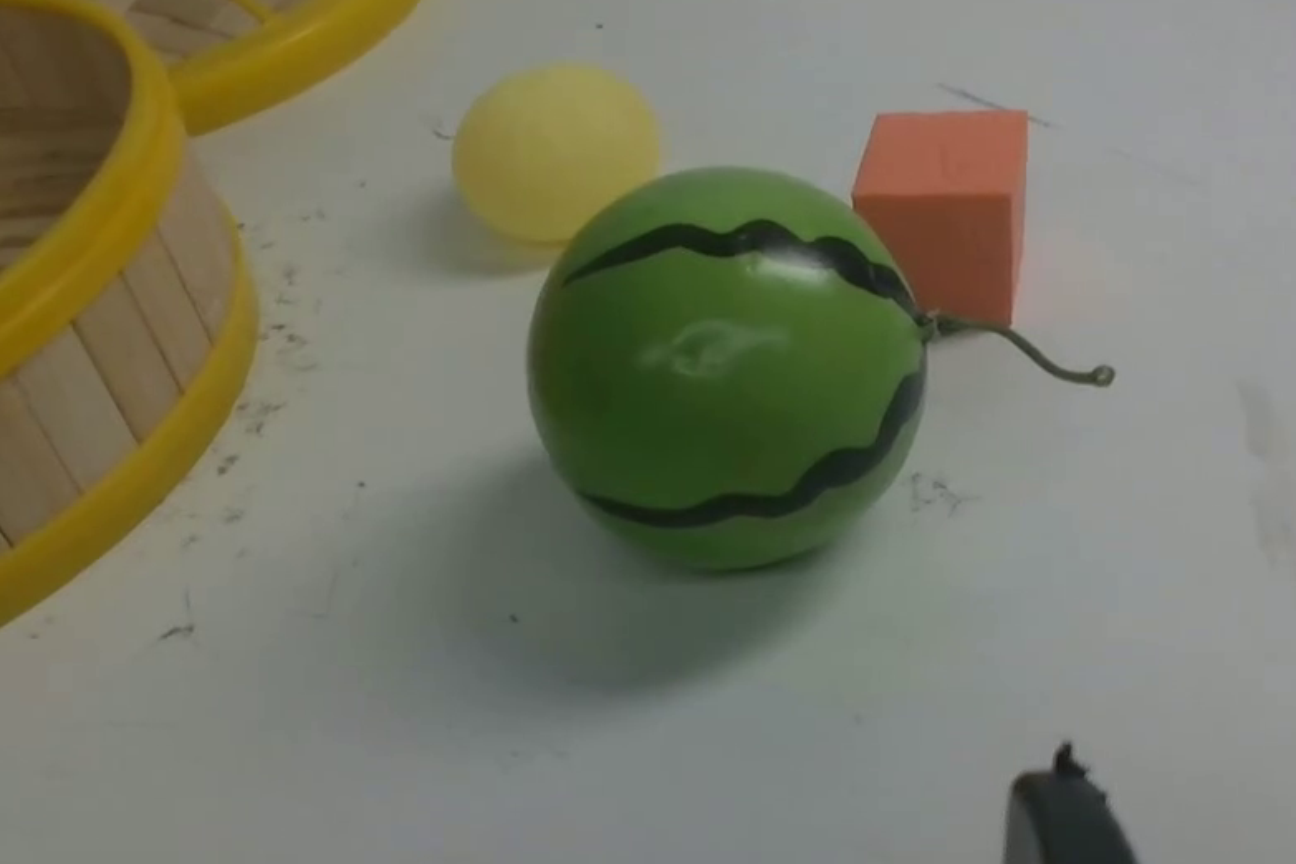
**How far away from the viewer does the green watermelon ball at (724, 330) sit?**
about 25.5 centimetres

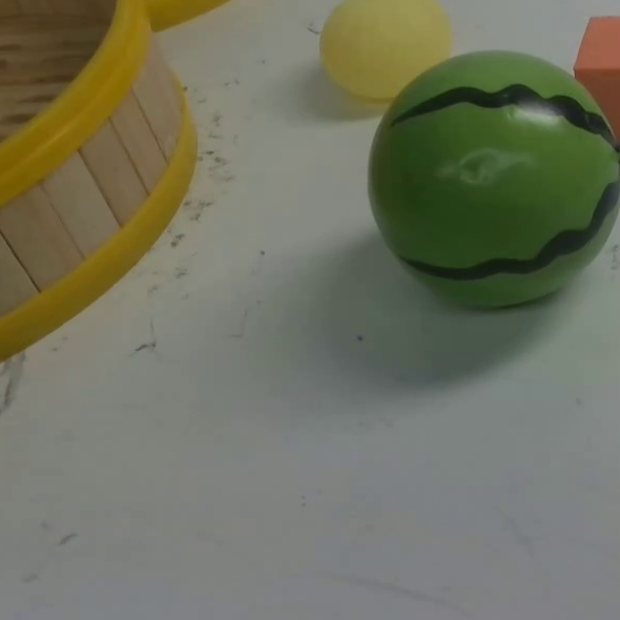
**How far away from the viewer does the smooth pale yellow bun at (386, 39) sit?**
about 37.9 centimetres

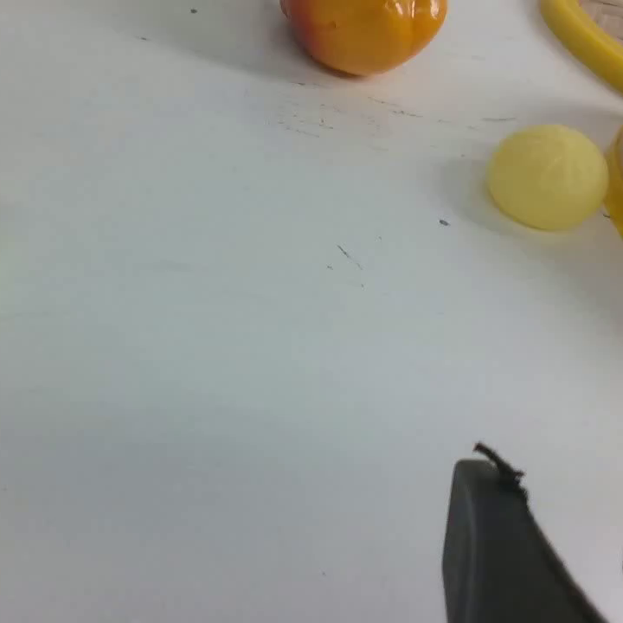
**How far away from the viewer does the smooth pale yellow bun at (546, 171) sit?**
about 34.6 centimetres

